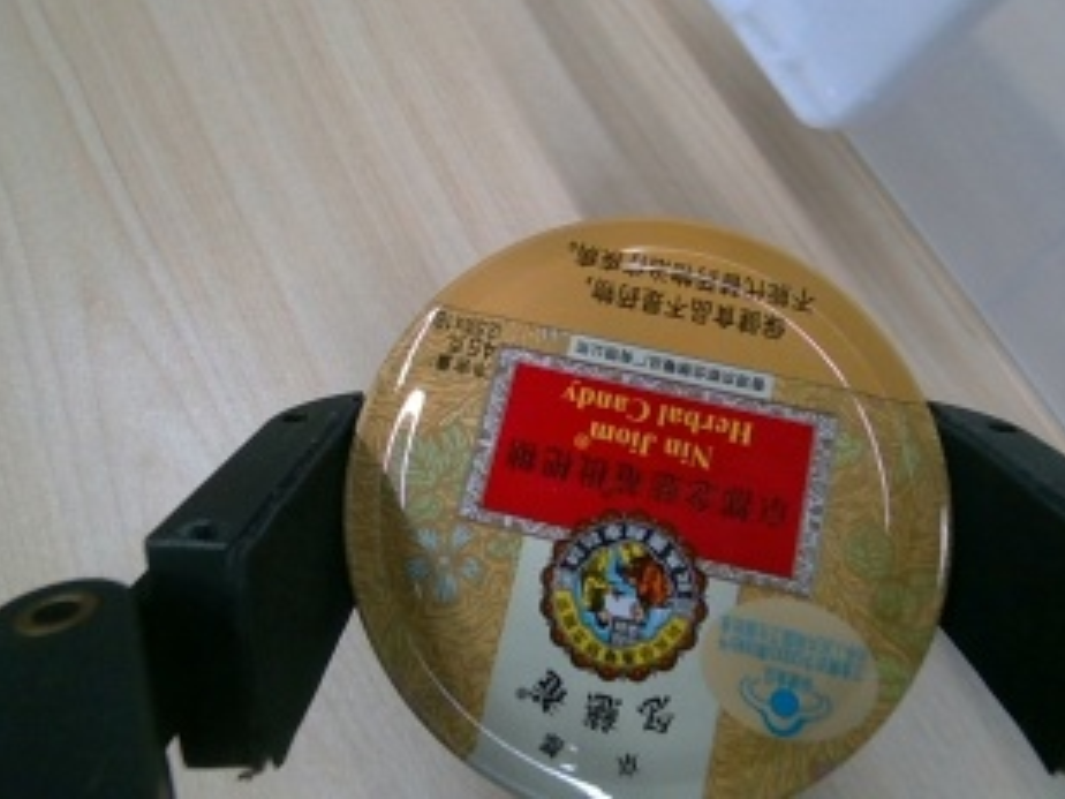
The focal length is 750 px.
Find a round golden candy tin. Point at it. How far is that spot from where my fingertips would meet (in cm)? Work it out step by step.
Where the fingertips would meet: at (618, 427), depth ~ 11.2 cm
Round golden candy tin: at (648, 479), depth ~ 8.0 cm
Forward = object depth - fingertip depth = 8.0 - 11.2 = -3.2 cm
Right of the fingertips ~ 0.1 cm
Down from the fingertips ~ 0.4 cm
Straight-line distance = sqrt(forward**2 + right**2 + down**2) = sqrt((-3.2)**2 + 0.1**2 + 0.4**2) = 3.2 cm
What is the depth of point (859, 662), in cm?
7.6
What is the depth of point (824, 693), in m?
0.076
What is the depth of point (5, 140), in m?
0.177
